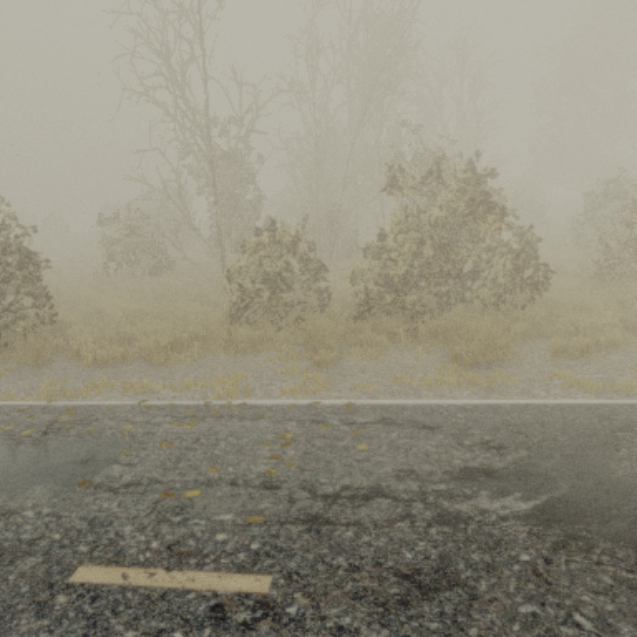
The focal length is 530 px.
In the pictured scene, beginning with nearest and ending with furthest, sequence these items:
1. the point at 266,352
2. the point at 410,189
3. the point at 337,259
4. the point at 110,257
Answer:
the point at 266,352, the point at 410,189, the point at 110,257, the point at 337,259

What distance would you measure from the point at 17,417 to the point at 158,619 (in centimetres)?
487

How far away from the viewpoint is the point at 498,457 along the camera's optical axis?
5206 millimetres

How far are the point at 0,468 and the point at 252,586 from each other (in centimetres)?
353

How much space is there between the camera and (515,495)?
449cm

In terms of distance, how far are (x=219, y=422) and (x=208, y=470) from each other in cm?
130

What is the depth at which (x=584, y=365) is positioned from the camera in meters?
8.35

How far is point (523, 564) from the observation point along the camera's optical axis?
3621 mm

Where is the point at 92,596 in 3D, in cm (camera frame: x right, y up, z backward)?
(-159, -195, -348)

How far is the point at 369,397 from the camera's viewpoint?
24.5ft

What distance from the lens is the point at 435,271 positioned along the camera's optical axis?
10759 mm

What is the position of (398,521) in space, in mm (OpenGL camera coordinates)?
(652, -1666, -4184)

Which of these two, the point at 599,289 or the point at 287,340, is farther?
the point at 599,289

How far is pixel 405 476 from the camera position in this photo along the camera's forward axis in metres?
4.88

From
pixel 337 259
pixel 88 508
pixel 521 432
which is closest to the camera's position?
pixel 88 508

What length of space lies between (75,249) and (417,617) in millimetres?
34318

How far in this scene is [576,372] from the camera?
25.9 feet

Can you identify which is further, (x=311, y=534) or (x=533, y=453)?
(x=533, y=453)

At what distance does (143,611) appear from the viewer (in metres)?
3.33

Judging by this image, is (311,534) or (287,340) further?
(287,340)

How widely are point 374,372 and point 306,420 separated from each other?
2.45 m

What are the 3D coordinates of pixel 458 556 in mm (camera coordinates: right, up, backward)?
(1019, -1745, -3735)

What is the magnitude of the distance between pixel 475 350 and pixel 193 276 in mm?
12743
